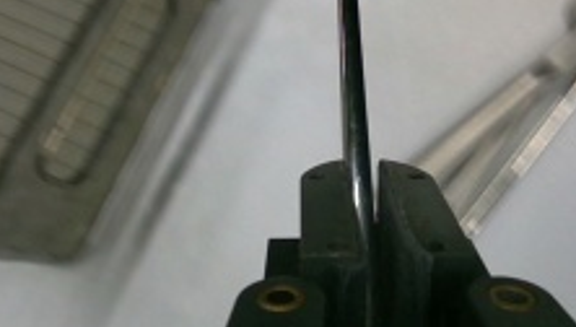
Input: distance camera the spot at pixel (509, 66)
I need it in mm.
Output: around 240 millimeters
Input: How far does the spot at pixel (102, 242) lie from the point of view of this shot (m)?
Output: around 0.244 meters
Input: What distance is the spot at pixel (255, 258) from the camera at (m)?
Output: around 0.235 meters
